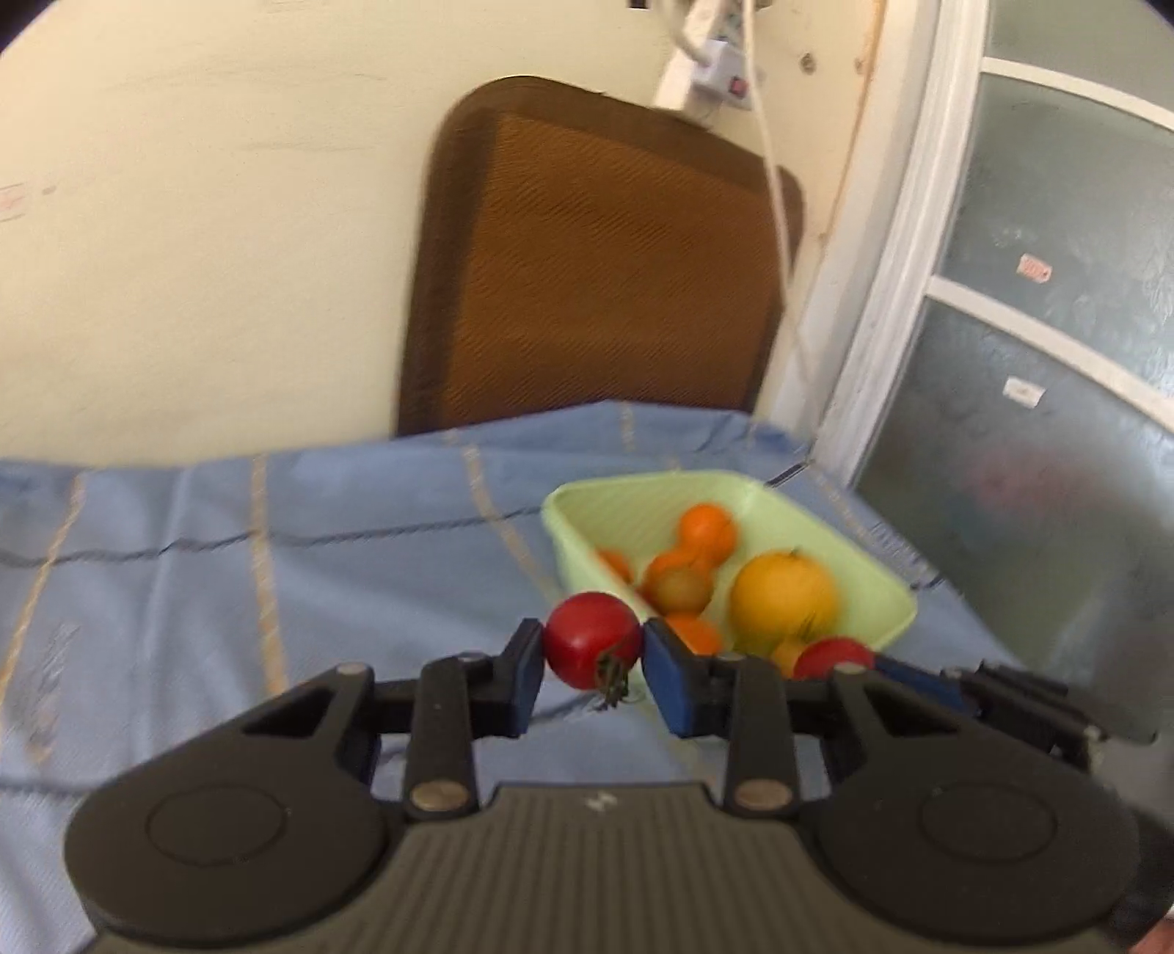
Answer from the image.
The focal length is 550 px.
1. Distance of the large yellow fruit at 780,597 from the lens? I need it in millimeters. Just the number.
264
2. Distance of the pale green basket from the lens? I need it in millimeters. Just the number.
339
3. Distance of the red tomato at 588,630 from the lens? I need it in millimeters. Just the number.
143
4. distance from the red tomato at 588,630 to the large yellow fruit at 780,597? I need it in millimeters. Just the number.
154
5. How wide does the red tomato at 588,630 measure? I need it in millimeters. Just the number.
26
